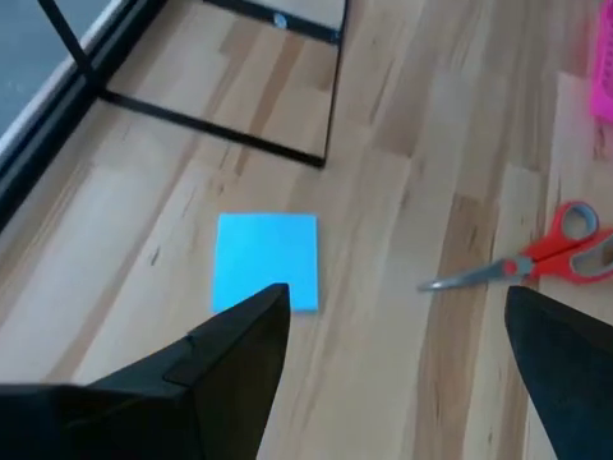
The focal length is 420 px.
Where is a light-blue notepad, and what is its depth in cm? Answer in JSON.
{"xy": [266, 242], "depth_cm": 32.5}
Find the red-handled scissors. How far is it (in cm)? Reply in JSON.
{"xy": [580, 254], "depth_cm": 36.2}
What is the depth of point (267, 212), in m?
0.341
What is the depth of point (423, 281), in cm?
34.0
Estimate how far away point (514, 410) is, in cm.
31.1
